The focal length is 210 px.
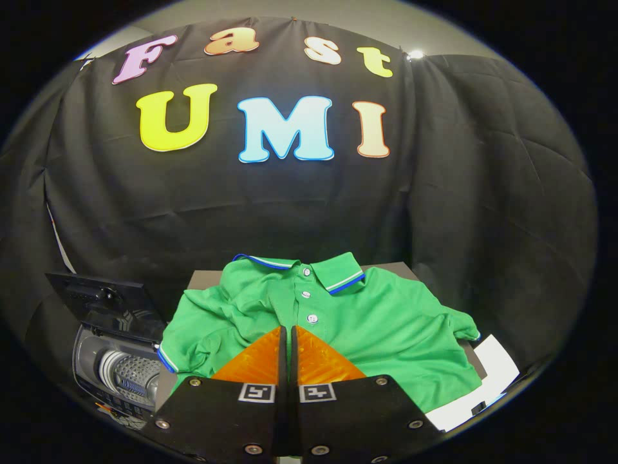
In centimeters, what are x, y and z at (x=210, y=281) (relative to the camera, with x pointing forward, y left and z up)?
(30.3, 15.6, -9.0)

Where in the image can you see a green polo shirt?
(365, 322)

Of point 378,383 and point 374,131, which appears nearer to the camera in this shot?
point 378,383

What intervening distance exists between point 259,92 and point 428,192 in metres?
0.84

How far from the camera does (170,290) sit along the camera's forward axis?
749mm

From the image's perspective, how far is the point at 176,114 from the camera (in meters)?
0.55

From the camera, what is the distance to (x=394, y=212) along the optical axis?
959 millimetres

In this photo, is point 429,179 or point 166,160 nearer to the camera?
point 166,160

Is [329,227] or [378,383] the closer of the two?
[378,383]

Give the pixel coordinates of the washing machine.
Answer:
(124,370)

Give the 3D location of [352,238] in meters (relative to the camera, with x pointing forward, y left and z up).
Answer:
(0.961, -0.201, -0.035)

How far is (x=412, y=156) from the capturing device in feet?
2.78

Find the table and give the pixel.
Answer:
(391,267)

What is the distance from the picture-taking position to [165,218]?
667 mm

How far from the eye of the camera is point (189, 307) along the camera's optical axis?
22.5 centimetres

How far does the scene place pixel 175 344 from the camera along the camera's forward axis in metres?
0.15

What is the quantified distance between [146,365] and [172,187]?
2.249ft

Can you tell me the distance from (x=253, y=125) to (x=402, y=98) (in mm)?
726

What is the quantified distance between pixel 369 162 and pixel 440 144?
373mm

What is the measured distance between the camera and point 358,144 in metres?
0.79
